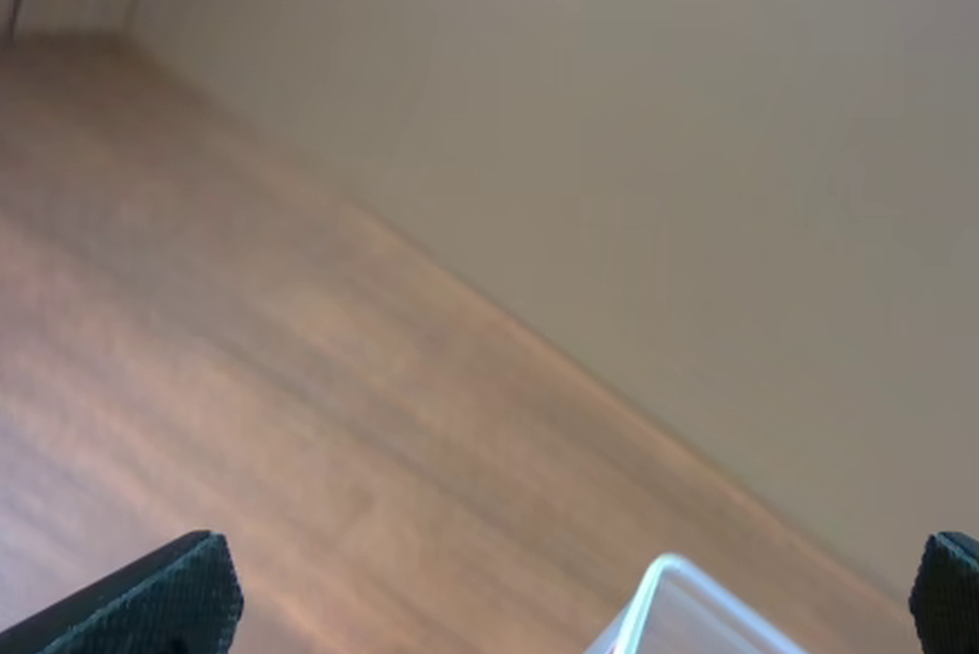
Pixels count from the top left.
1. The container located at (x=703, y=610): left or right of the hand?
Right.
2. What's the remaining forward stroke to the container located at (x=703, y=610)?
7.8 inches.
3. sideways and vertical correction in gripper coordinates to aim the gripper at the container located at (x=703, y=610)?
2.5 inches right, 9.1 inches down.
